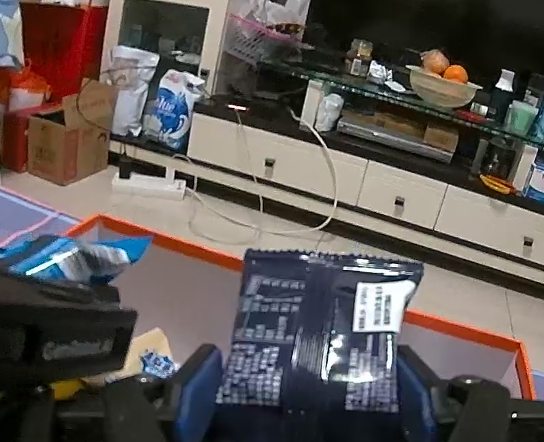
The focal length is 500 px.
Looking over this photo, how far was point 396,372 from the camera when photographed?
0.390 ft

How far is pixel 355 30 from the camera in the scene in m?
1.60

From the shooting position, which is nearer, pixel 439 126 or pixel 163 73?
pixel 439 126

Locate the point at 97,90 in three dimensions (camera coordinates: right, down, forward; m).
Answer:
(-0.568, -0.423, 1.540)

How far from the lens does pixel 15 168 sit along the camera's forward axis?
5.045 ft

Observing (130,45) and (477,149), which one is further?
(130,45)

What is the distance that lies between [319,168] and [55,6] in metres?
1.11

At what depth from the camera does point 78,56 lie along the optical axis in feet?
5.37

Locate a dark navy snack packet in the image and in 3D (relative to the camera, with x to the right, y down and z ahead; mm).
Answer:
[322,338], at (13, 31, 131)

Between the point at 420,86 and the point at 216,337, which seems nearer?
the point at 216,337

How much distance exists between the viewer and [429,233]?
1428 mm

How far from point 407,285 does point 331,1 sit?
165.9 cm

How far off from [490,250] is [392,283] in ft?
4.52

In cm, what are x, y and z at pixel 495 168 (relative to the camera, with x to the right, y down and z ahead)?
(67.5, -16.2, 143.3)

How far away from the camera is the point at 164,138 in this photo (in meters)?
1.62

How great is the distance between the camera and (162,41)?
1733 mm

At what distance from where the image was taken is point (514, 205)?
4.303 feet

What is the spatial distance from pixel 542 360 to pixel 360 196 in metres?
0.69
